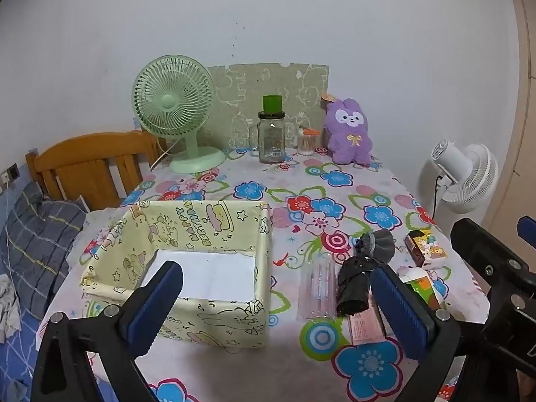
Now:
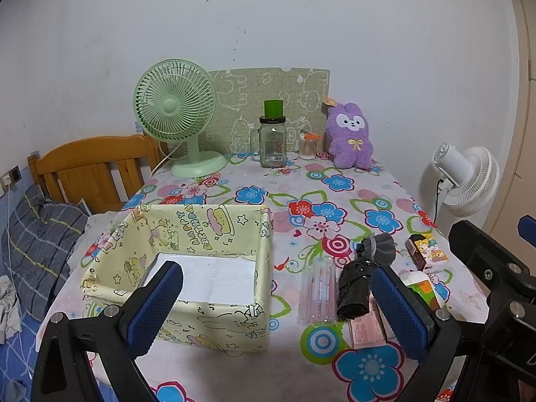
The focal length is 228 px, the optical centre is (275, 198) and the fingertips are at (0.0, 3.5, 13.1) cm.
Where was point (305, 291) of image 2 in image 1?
[305, 287]
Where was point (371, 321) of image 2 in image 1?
[370, 317]
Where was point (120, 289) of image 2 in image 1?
[119, 286]
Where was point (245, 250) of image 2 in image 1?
[244, 245]
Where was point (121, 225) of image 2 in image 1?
[120, 222]
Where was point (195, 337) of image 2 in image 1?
[195, 334]
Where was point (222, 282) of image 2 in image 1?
[221, 278]
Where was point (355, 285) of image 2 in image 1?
[354, 281]
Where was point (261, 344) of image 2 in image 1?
[260, 341]
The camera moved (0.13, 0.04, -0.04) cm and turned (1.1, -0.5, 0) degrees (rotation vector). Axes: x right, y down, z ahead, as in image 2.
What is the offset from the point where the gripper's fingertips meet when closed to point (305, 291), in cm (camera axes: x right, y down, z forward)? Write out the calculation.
Same point in image 1: (305, 287)
Lens distortion: small
With the camera's turn undone = (305, 287) rotated by (-1.1, 0.5, 0) degrees = (307, 292)
Shift in x = 307 - 305 = 2 px, too small to triangulate
Depth ~ 28.3 cm
Right of the camera ~ 4.1 cm
Down from the camera ~ 12.5 cm
From the fingertips = (right, down, depth) - fingertips = (4.1, 12.5, 28.3) - (0.0, 3.5, 13.1) = (4.1, 9.0, 15.2) cm
Would closing now pinch that exact spot? no
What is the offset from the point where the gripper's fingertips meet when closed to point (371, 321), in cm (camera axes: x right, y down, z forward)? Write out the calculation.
Same point in image 1: (370, 317)
Lens distortion: too large to triangulate
Depth ~ 22.4 cm
Right of the camera ~ 11.4 cm
Down from the camera ~ 14.7 cm
From the fingertips = (right, down, depth) - fingertips = (11.4, 14.7, 22.4) - (0.0, 3.5, 13.1) = (11.4, 11.2, 9.3) cm
Would closing now pinch that exact spot? no
